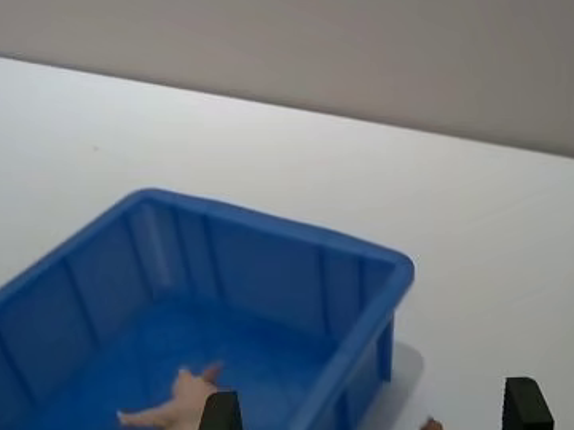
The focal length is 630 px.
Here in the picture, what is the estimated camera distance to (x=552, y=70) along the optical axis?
1.638ft

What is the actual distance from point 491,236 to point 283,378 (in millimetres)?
192

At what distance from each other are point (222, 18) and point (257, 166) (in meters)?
0.177

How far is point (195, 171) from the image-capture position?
54.9 centimetres

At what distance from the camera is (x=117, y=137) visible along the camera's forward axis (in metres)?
0.613

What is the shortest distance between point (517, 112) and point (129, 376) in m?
0.382

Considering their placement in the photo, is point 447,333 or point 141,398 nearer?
point 141,398

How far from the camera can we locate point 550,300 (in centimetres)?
38.0

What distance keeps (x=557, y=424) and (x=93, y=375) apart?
0.828ft

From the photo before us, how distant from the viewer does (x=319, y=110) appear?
2.081ft

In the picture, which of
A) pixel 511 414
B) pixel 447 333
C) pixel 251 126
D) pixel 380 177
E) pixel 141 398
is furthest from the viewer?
pixel 251 126

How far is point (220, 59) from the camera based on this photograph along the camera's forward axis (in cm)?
66.2

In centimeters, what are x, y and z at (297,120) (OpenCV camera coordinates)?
(1.1, -9.2, 61.9)

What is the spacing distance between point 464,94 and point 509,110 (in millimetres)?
42

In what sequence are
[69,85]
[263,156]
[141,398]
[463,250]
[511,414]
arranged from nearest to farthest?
[511,414] → [141,398] → [463,250] → [263,156] → [69,85]

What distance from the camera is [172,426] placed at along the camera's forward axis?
0.292 m

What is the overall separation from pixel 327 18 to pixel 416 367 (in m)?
0.354

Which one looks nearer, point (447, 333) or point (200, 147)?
point (447, 333)

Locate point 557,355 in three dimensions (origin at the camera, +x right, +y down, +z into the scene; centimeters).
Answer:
(15.5, 8.1, 34.2)

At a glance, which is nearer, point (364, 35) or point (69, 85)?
point (364, 35)

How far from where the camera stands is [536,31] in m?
0.489

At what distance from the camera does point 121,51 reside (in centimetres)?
72.1

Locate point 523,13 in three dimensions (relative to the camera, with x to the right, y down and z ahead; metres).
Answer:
(0.188, -0.161, 0.488)
